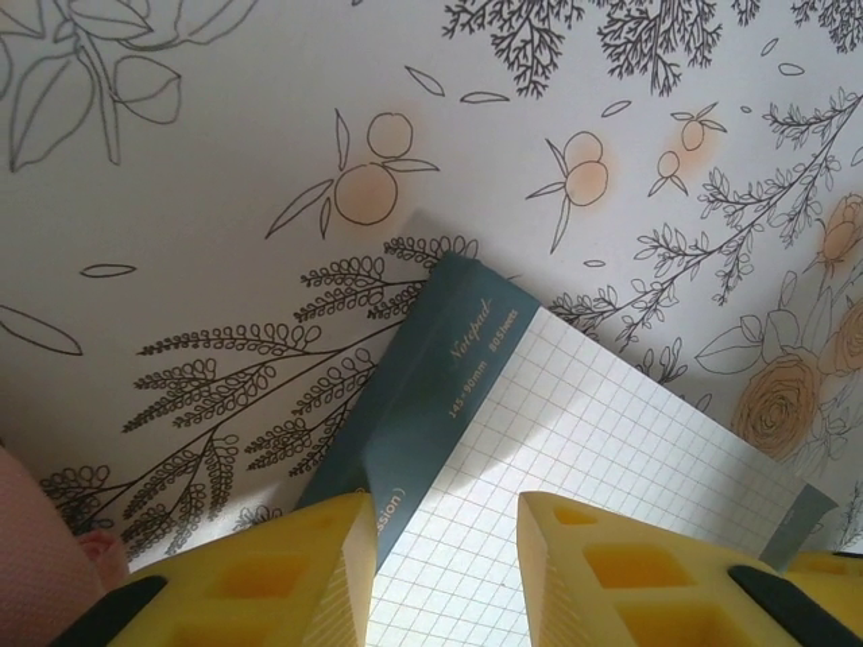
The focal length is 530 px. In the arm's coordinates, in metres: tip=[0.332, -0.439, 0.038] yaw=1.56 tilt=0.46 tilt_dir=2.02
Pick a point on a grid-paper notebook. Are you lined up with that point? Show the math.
Grid-paper notebook: pixel (490, 403)
Going straight down, the gripper lands at: (430, 496)
Gap right in the image ≈ 0.013 m
Gap up in the image ≈ 0.017 m
Image right, in the arm's axes = (cos(yaw), sin(yaw)) = (cos(1.56), sin(1.56)) = (0.011, 1.000)
Image up, in the arm's axes = (-sin(yaw), cos(yaw)) = (-1.000, 0.011)
Move = gap right * image right + gap up * image up = 0.013 * (0.011, 1.000) + 0.017 * (-1.000, 0.011) = (-0.017, 0.013) m
Target = tip + move = (0.332, -0.439) + (-0.017, 0.013) = (0.315, -0.426) m
Distance to move = sqrt((-0.017)^2 + 0.013^2) = 0.021 m
Lined up (within 0.02 m)? 0.021 >= 0.02, so no
